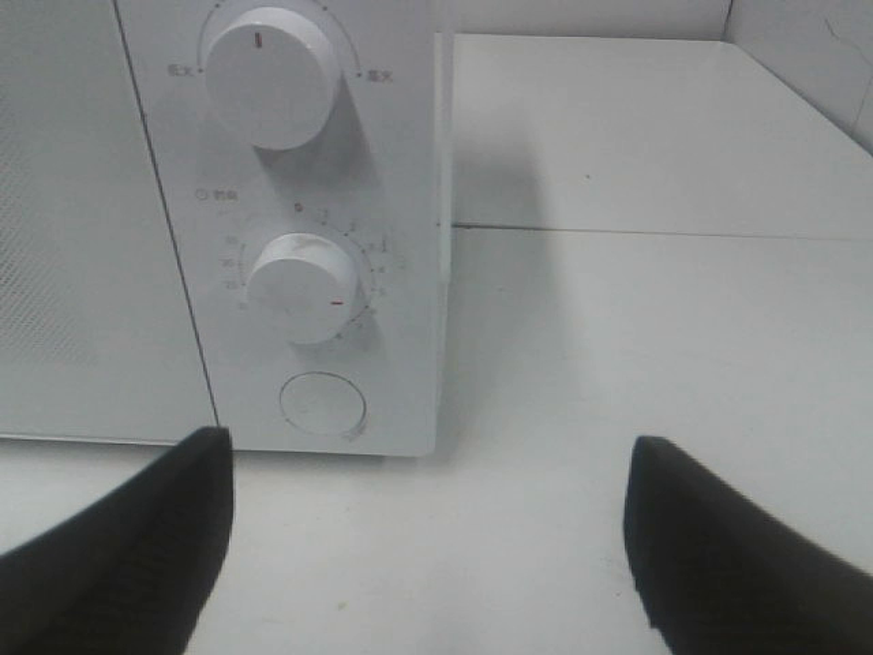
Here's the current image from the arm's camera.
Should the hand be moved left or right to match up with the knob seen at (270, 71)?
Answer: Left
How much farther forward along the tool axis is the knob seen at (270, 71) than the fingertips? No need to be exact.
Answer: 10 centimeters
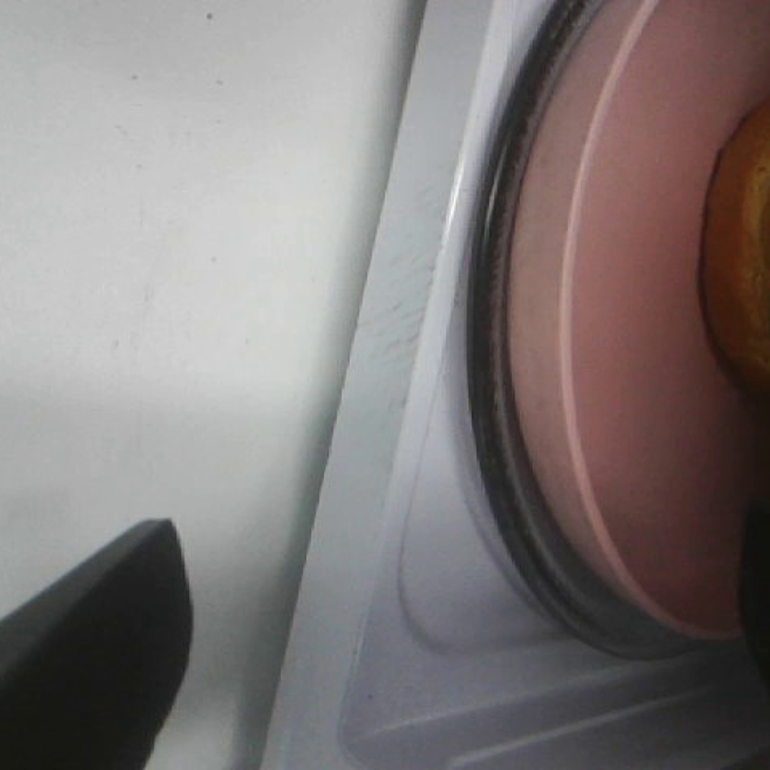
Should the hand be moved left or right to match up with the round pink plate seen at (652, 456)?
Answer: Right
How much farther forward along the tool axis is the round pink plate than the fingertips? No need to be exact.
Answer: 11 centimeters
